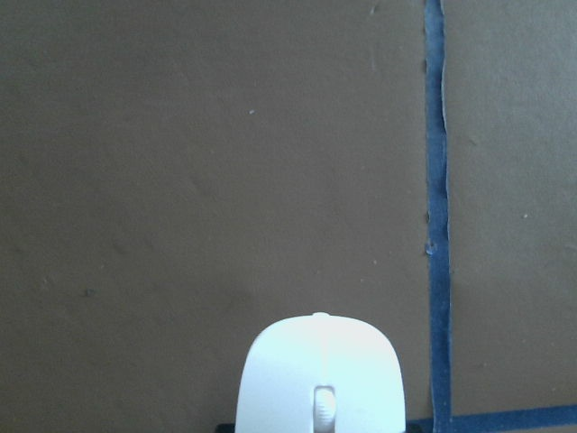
In camera coordinates, the point at [123, 166] has a depth of 183 mm.
The distance from the point at [123, 166] to the point at [338, 352] is 119 mm.
Of the point at [26, 67] and the point at [338, 352], the lower depth value goes to the point at [338, 352].
The range from the camera to the point at [66, 373] is 182 mm.
